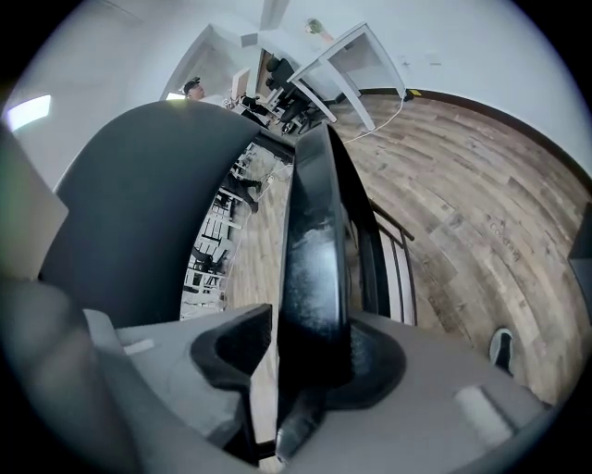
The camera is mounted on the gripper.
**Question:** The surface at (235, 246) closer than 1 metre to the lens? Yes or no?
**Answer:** No.

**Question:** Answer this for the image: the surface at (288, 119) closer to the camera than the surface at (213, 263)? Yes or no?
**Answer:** Yes.

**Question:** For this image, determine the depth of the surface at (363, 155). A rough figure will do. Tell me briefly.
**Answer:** 1.0 metres.

